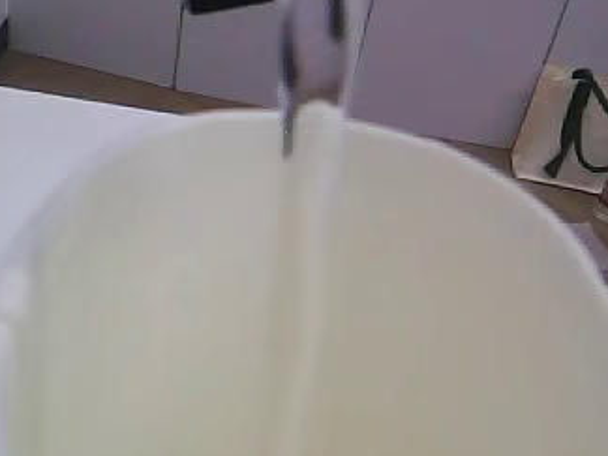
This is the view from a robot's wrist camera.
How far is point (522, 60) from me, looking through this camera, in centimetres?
207 cm
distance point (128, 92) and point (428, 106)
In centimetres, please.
68 cm
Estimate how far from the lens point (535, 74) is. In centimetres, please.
209 cm
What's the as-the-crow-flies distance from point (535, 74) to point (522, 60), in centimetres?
4 cm
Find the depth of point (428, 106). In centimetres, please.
213 cm
